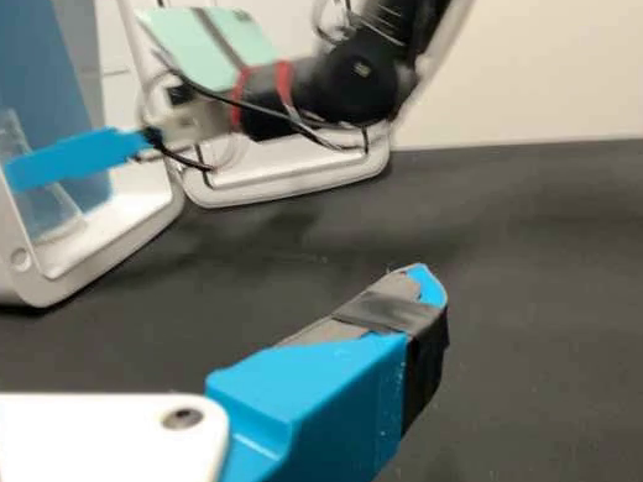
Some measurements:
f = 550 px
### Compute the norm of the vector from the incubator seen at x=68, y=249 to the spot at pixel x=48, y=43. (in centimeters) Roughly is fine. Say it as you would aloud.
Twenty-four centimetres.

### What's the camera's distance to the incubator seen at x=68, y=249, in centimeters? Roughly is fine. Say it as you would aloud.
Fifty-eight centimetres.

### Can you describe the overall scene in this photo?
A blue gripper finger wrapped in dark tape fills the foreground, next to a white part with a screw. Behind it, a black robot arm with red bands and loose cables extends a blue finger toward an open white container holding a clear, flask-like object. Everything is set over a black surface with a pale wall behind.

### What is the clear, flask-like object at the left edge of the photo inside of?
The white container

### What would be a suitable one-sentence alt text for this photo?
A robot arm with a blue-tipped gripper reaches toward an open white container on a black surface.

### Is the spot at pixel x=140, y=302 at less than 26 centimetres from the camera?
No.

